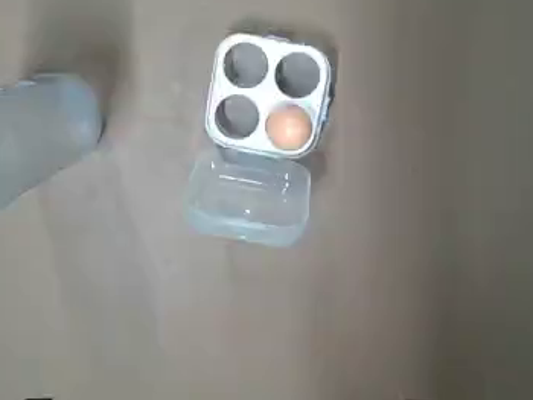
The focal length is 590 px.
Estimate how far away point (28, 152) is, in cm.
42.4
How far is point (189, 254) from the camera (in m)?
0.613
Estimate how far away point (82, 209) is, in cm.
60.3
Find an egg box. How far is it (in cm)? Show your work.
Pixel: (264, 73)
Endpoints: (211, 86), (329, 106)
Apparent size = √((329 - 211)² + (106 - 86)²) = 120 px
Physical size ≈ 11.0 cm
Distance = focal length · physical size / apparent size = 590 · 11.0 / 120 = 54.1 cm
